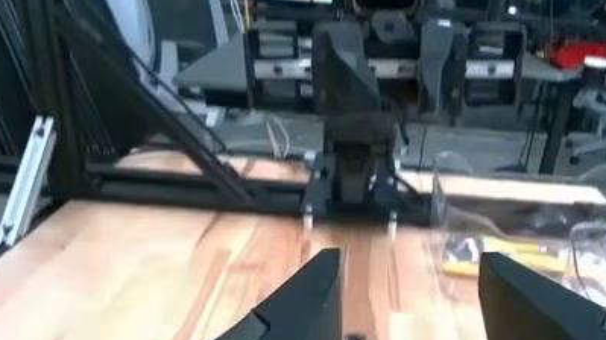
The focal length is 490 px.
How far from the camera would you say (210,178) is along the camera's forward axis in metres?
0.651

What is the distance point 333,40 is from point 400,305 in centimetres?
29.2

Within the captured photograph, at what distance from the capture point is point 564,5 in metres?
3.135

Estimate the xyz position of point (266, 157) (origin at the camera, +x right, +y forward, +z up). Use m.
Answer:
(-0.059, 0.869, 0.022)

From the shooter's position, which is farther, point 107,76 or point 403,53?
point 107,76

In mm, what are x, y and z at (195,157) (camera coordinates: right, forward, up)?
(-130, 636, 16)

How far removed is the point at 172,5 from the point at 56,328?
1.970 m

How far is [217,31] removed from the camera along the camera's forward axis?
83.22 inches

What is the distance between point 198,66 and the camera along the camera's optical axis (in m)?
1.147

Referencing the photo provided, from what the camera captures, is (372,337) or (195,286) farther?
(195,286)

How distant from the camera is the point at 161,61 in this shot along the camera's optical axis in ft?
7.770

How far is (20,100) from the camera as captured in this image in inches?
107.49

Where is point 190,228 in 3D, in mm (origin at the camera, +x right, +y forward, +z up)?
(-132, 617, -71)

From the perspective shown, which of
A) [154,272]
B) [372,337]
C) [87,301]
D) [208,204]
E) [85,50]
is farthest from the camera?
[208,204]

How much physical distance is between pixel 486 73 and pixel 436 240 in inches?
12.40

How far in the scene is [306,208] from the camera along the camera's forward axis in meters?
0.621

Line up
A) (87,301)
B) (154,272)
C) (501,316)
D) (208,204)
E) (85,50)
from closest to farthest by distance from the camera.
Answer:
(501,316) → (87,301) → (154,272) → (85,50) → (208,204)

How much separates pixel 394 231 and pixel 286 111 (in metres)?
0.316

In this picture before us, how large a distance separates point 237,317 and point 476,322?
9.04 inches

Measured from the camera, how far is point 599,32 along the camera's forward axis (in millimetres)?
2333

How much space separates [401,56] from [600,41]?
250.4cm

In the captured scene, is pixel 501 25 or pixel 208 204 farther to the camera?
pixel 208 204

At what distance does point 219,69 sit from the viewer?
113.3 cm
